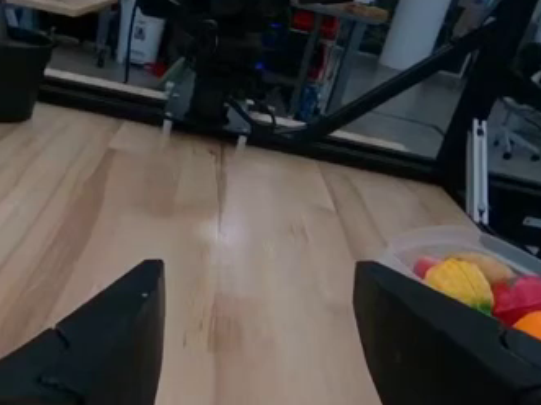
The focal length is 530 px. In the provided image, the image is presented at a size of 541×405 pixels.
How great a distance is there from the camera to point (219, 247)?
0.489 m

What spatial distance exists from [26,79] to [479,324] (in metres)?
0.652

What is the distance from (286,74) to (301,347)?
3388mm

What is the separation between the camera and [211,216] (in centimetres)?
54.3

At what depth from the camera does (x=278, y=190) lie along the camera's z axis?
0.656 metres

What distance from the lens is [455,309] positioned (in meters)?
0.084

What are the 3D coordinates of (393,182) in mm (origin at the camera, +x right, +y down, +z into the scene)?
(177, -30, 799)

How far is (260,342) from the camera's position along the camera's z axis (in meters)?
0.385

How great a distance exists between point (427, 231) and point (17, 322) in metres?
0.390

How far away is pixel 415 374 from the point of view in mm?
84

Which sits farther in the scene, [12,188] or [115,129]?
[115,129]

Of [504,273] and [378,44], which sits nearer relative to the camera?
[504,273]

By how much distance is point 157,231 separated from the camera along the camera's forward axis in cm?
48.6

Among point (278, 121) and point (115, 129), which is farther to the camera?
point (278, 121)

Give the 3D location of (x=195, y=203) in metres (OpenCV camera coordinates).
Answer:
(-0.081, 0.001, 0.561)

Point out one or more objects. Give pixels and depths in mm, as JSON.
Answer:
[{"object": "tub", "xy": [499, 301], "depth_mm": 455}]

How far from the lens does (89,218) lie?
47.3cm

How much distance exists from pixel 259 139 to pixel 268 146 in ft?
0.060
